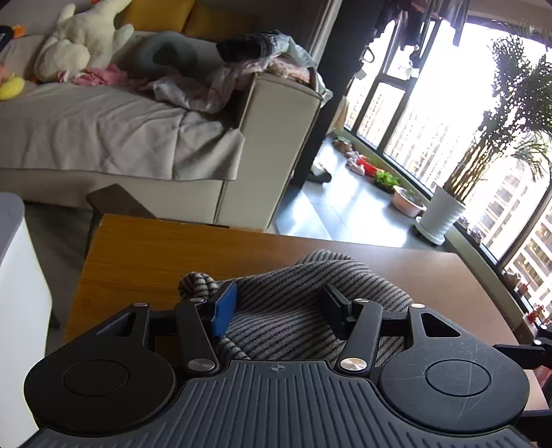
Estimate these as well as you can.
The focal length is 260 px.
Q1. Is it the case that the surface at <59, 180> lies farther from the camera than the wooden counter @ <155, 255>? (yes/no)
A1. Yes.

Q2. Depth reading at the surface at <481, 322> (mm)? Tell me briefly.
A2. Estimated at 281 mm.

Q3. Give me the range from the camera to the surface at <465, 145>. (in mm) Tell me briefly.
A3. Roughly 1831 mm from the viewpoint.

